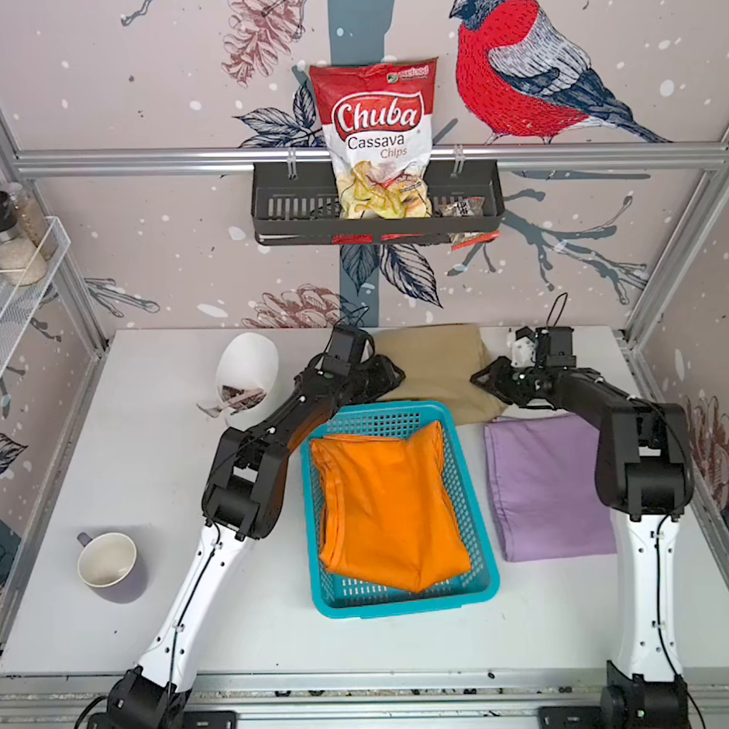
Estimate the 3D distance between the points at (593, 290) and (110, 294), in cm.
104.0
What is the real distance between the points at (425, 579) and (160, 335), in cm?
76.3
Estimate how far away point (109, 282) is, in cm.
118.1
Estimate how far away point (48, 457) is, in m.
1.10
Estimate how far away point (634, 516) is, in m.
0.67
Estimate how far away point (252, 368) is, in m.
1.05
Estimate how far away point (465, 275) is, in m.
1.19
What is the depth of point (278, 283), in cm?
119.4
